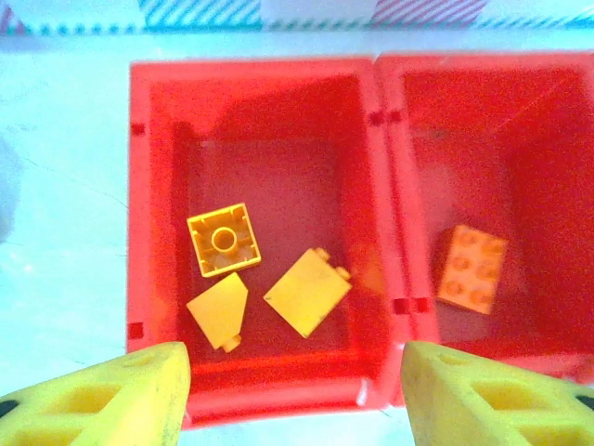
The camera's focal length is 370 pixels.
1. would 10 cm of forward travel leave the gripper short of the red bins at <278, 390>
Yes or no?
No
